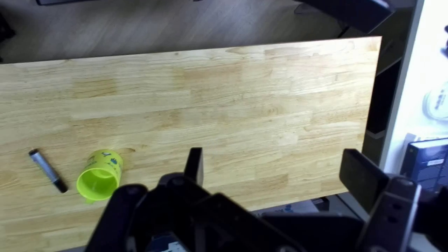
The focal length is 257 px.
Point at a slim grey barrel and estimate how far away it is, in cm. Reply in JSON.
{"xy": [46, 167], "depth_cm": 60.9}
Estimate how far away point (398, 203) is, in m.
0.093
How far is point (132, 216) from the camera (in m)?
0.093
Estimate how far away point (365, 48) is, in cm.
71.2
